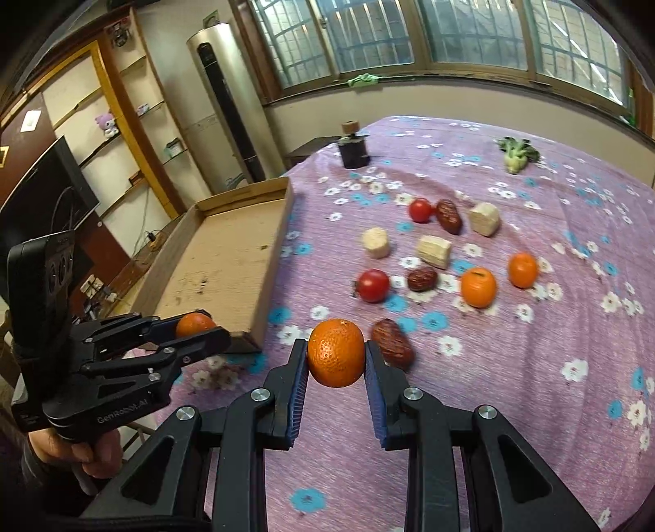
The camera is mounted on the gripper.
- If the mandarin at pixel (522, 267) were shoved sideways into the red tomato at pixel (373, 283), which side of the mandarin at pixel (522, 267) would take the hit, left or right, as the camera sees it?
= left
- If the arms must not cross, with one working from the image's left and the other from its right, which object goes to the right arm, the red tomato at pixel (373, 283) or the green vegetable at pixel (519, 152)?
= the green vegetable
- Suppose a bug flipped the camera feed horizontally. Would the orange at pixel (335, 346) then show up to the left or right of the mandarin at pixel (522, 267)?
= right
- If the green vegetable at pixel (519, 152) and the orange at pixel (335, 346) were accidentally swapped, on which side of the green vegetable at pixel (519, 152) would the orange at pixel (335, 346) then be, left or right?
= right
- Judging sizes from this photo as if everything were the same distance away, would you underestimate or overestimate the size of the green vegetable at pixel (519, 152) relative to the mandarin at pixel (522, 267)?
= underestimate
